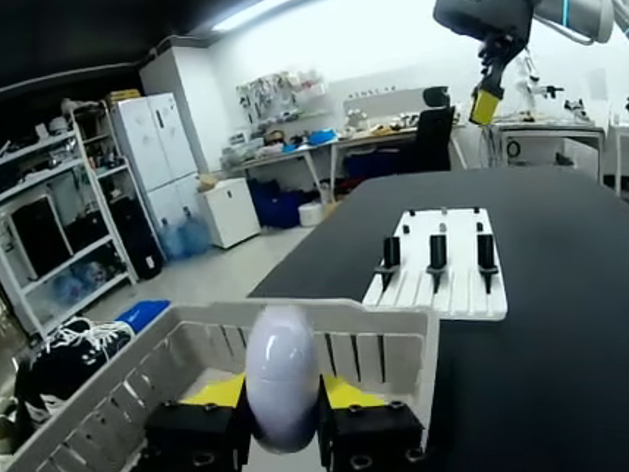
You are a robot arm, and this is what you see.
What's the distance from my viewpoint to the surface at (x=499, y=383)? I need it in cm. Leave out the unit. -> 19.3
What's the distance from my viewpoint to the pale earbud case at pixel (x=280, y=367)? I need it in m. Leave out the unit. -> 0.086
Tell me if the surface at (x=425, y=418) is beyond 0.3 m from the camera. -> no
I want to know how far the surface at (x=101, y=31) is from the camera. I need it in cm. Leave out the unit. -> 223.2
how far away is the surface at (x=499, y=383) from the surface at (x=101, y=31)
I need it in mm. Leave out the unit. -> 3978
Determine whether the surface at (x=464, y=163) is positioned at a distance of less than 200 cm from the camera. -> no
